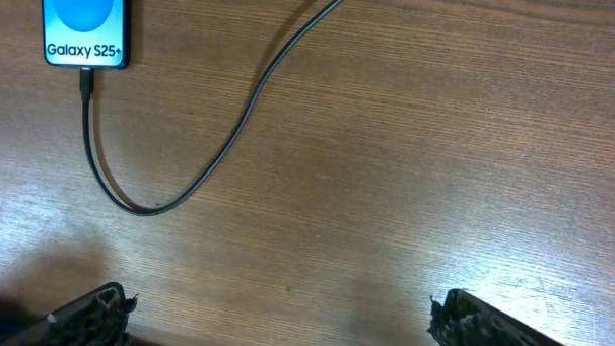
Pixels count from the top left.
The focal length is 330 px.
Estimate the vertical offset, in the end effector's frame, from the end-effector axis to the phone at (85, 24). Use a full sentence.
The gripper's vertical error to the phone at (85, 24), expressed in its own frame, is 7.7 cm up.
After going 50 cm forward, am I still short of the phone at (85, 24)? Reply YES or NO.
NO
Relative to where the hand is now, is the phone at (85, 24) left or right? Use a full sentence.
Measured against the claw, the phone at (85, 24) lies left.
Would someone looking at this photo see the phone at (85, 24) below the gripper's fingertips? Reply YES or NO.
NO.
